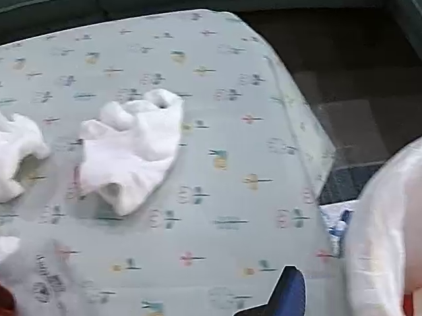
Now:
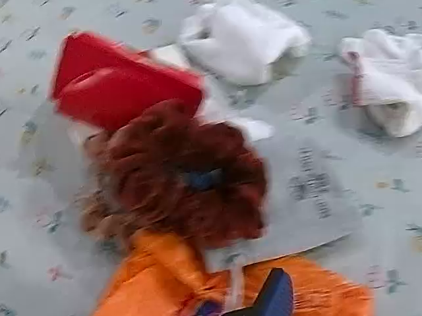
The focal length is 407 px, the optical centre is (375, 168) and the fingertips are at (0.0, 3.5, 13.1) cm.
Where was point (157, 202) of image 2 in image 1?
out of view
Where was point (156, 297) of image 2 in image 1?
out of view
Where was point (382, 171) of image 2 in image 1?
[116, 253]
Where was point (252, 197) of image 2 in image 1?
out of view
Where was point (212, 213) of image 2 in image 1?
out of view
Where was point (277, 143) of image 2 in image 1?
[22, 254]
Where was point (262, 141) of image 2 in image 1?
[10, 256]
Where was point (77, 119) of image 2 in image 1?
out of view
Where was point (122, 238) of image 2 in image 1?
out of view
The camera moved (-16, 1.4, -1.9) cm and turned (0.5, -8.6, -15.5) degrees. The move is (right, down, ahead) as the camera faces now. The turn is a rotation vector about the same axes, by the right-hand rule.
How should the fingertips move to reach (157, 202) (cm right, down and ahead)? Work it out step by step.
Match in image 1: out of view, so can't triangulate
Depth by eye ≈ 17.1 cm
Right of the camera ≈ -10.2 cm
Down from the camera ≈ 1.6 cm
Offset = (right, down, depth) − fingertips = (-10.2, 1.6, 17.1) − (0.0, 3.5, 13.1) = (-10.2, -1.9, 4.0) cm
Between the fingers? no
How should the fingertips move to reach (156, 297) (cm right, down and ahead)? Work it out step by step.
Match in image 1: out of view, so can't triangulate
Depth by eye ≈ 18.4 cm
Right of the camera ≈ -11.5 cm
Down from the camera ≈ 6.8 cm
Offset = (right, down, depth) − fingertips = (-11.5, 6.8, 18.4) − (0.0, 3.5, 13.1) = (-11.5, 3.3, 5.3) cm
Between the fingers? no
